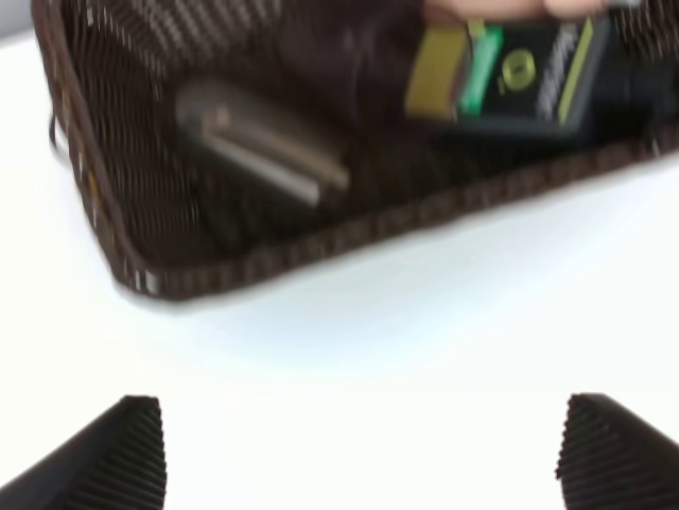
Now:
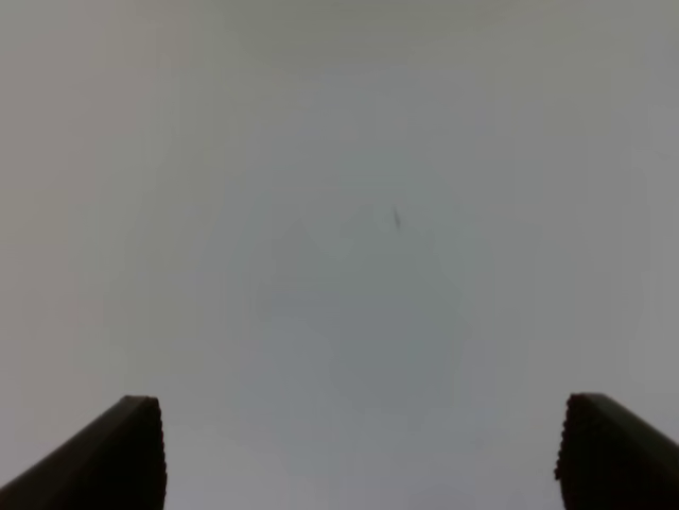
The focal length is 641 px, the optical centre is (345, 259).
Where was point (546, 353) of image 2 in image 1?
out of view
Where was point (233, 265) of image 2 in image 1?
out of view
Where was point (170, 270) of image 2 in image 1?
out of view
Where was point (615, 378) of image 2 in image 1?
out of view
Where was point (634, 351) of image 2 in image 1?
out of view
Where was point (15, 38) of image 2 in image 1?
out of view
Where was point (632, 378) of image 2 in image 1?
out of view
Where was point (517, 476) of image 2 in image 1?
out of view
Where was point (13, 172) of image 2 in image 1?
out of view
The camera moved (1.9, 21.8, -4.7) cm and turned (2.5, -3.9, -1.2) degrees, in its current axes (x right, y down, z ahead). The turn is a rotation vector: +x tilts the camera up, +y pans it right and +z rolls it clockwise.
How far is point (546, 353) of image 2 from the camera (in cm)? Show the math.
Same point in image 1: out of view, so can't triangulate
Depth ≈ 38.2 cm
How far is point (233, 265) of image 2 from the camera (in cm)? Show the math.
Same point in image 1: out of view, so can't triangulate
Depth ≈ 40.4 cm
